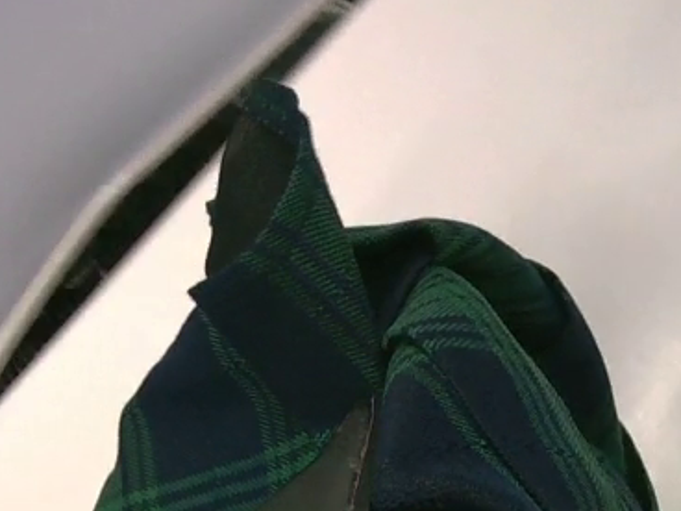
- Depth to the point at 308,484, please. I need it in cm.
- 9.6 cm.
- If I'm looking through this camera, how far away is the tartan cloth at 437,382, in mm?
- Its depth is about 126 mm.
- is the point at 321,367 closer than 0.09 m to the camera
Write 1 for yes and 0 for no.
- 0
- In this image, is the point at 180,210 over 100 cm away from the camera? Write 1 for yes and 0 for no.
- 0
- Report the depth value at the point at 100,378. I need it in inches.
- It's 23.6 in away.
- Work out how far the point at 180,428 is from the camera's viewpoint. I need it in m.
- About 0.161 m from the camera.
